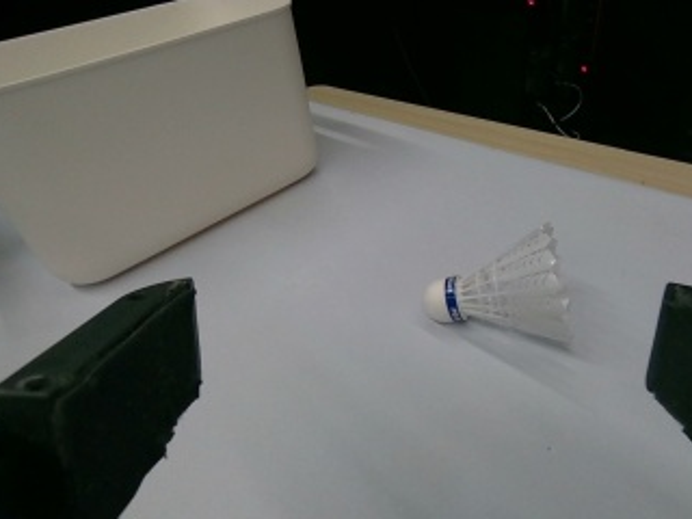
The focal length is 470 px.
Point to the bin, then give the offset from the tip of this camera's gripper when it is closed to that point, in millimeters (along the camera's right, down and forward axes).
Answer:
[124, 139], offset (-163, -89, 210)

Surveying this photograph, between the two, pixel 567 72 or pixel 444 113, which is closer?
pixel 444 113

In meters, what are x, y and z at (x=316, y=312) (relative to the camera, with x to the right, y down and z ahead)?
(-0.018, 0.034, 0.300)

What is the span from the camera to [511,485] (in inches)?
7.67

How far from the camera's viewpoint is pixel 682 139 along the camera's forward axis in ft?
4.19

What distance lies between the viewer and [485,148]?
0.43 m

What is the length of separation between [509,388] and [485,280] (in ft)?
0.18

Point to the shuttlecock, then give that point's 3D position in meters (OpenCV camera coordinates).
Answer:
(509, 290), at (0.083, 0.016, 0.233)

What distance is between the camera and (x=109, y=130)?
314mm

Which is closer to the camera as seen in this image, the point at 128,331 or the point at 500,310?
the point at 128,331

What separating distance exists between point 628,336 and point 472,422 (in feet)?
0.33

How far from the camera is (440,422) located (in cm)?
22.4

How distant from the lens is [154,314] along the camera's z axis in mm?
81

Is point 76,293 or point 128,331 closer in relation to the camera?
point 128,331

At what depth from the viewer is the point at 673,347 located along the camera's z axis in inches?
2.87

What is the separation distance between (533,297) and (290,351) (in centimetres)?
14.0

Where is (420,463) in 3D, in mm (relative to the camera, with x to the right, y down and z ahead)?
(34, 93, 210)

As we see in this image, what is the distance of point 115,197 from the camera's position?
0.34 m

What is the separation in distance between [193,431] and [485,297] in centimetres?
16.7
